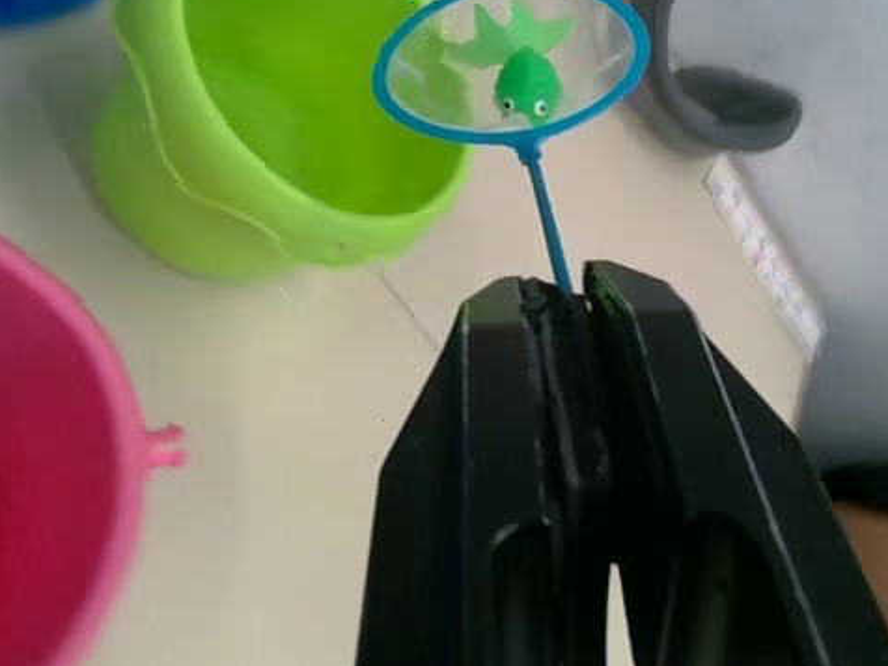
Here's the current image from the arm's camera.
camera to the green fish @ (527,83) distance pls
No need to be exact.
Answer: 19cm.
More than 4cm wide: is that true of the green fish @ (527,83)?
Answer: no
